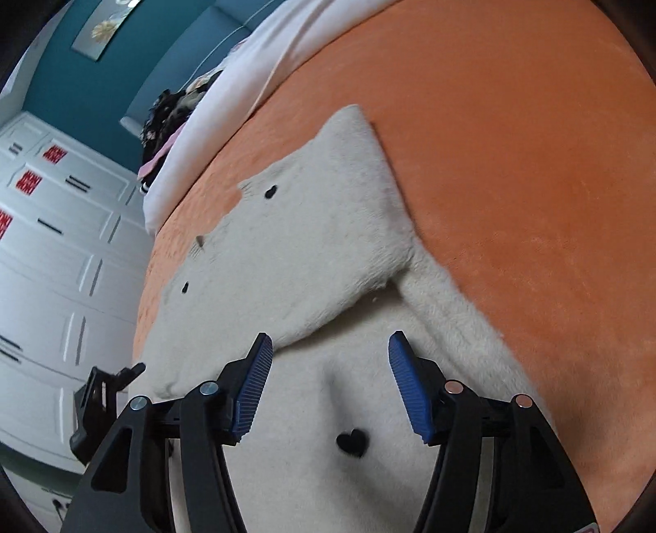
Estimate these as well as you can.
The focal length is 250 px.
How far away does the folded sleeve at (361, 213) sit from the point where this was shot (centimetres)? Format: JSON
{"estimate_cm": 16.7}
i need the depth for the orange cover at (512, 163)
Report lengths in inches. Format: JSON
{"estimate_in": 4.8}
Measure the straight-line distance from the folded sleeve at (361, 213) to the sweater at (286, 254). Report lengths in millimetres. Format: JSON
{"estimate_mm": 76}
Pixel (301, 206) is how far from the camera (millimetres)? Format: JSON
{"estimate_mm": 224}
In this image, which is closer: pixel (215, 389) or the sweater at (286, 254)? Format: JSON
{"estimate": "pixel (215, 389)"}
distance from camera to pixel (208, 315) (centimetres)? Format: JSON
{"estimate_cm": 27.1}
